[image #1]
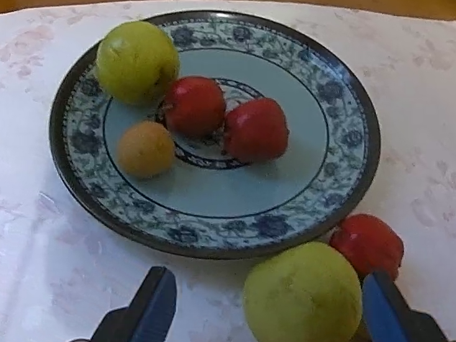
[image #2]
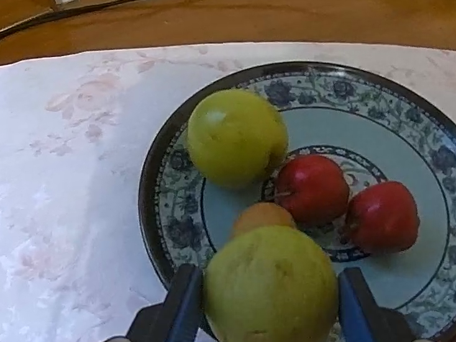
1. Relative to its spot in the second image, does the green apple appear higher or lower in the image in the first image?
higher
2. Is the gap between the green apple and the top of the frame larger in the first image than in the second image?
no
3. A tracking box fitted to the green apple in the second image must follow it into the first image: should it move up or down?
up
